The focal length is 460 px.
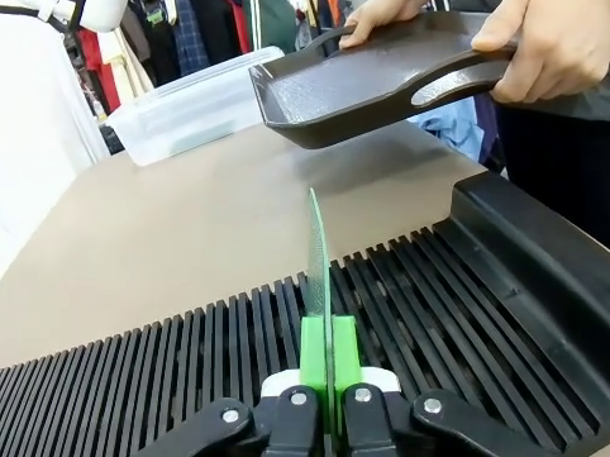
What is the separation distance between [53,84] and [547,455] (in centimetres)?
219.5

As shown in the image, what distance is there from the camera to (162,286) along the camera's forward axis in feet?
1.224

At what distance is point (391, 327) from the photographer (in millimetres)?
234

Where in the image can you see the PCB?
(319,270)

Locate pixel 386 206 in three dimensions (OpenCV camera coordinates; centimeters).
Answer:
(6.7, -1.8, 37.0)

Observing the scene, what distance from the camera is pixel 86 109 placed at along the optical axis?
82.71 inches

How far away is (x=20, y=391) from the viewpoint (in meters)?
0.262

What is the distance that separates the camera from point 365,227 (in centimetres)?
35.2

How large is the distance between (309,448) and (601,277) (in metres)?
0.149

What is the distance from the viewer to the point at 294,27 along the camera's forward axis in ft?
5.845

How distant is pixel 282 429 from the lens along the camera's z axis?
10.4cm

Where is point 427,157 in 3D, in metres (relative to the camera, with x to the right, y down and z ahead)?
(0.118, -0.069, 0.429)

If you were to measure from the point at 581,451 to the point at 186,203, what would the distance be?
481 mm

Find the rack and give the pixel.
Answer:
(392, 314)

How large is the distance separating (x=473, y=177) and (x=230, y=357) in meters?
0.187

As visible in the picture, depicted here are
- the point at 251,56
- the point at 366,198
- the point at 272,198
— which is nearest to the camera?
the point at 366,198

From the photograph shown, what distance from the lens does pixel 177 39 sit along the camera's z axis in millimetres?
1750

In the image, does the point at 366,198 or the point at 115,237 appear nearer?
the point at 366,198

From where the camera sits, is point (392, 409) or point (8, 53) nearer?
point (392, 409)
